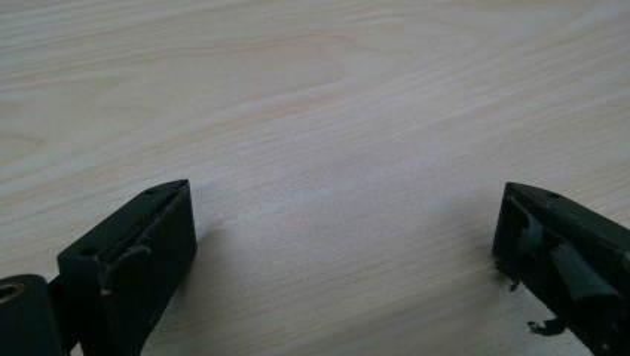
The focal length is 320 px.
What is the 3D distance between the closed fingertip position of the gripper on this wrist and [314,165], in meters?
0.016

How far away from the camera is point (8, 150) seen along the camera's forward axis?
0.119 m

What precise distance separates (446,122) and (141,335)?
4.59 inches

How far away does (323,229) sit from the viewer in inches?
4.16

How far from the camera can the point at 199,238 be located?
10.5 centimetres

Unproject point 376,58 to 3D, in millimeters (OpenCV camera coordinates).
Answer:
(26, -51, 137)

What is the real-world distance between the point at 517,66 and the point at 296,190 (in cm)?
10.7

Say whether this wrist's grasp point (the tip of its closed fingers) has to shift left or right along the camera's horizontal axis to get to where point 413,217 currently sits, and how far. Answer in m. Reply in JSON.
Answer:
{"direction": "right", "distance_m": 0.023}

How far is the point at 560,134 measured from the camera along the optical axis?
0.120m

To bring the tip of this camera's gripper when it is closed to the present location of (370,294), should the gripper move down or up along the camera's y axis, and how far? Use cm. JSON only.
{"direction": "down", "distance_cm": 2.8}

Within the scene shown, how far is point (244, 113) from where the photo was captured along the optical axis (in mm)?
126

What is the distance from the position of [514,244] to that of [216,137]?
4.00 inches

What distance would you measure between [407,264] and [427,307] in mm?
13

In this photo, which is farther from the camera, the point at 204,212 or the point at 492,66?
the point at 492,66

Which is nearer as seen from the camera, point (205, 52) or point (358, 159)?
point (358, 159)

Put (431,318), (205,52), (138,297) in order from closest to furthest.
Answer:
(138,297)
(431,318)
(205,52)

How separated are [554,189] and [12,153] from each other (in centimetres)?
19.6

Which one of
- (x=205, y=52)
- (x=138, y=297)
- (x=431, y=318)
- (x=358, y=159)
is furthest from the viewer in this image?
(x=205, y=52)

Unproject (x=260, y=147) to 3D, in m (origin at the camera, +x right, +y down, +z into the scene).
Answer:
(-0.020, -0.011, 0.119)

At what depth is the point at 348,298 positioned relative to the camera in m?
0.096

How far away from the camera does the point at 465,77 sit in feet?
0.433

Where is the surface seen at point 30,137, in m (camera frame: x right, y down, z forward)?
(-0.108, -0.016, 0.122)

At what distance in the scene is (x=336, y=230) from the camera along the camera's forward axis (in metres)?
0.105

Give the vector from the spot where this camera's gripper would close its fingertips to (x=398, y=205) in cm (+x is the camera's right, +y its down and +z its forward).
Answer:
(1.9, 0.2, -0.5)

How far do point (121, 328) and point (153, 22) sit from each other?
0.138 meters

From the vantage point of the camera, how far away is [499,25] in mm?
145

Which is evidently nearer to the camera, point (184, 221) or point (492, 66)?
point (184, 221)
